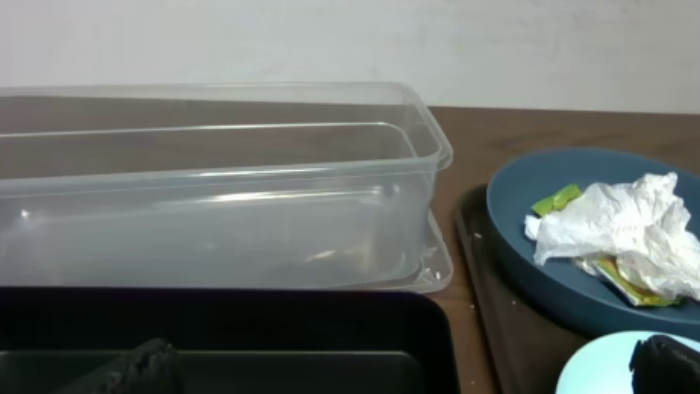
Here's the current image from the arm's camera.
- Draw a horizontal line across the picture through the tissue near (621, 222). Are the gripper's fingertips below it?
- yes
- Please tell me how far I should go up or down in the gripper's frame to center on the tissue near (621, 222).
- down 0.104 meters
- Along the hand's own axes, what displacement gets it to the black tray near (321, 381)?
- left 0.045 meters, down 0.142 meters and forward 0.127 meters
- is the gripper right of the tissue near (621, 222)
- no
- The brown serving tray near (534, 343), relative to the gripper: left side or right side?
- right
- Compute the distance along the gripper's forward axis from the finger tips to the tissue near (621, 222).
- 0.237 meters
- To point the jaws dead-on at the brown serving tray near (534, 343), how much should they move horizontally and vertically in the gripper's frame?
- right 0.080 meters and down 0.146 meters
